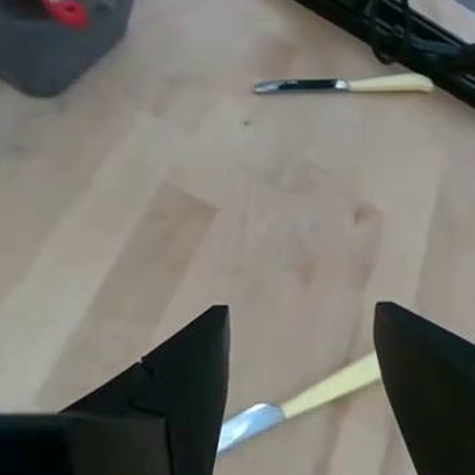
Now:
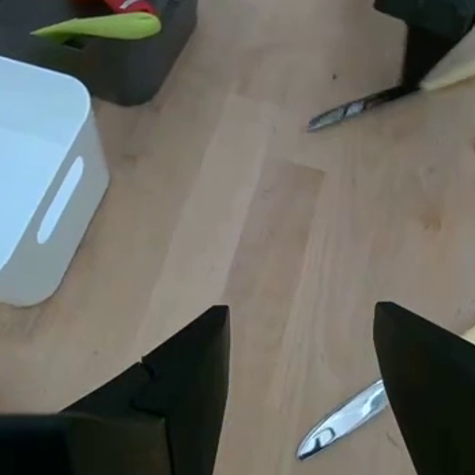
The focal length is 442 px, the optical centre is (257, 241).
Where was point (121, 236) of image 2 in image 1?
out of view
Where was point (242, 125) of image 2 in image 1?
[147, 146]
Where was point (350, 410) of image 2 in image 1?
hidden
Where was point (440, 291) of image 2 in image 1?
[300, 342]
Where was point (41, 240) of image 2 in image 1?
out of view
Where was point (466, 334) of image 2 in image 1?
[315, 386]
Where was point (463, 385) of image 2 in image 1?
on the gripper
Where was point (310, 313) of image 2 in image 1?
hidden
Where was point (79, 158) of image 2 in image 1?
out of view
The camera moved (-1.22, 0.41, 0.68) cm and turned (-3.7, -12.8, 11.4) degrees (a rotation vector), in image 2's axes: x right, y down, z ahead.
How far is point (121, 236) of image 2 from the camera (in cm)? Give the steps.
Same point in image 1: out of view, so can't triangulate
Depth ≈ 31.3 cm
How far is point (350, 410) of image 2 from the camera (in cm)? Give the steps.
Same point in image 1: hidden, so can't triangulate
Depth ≈ 27.4 cm
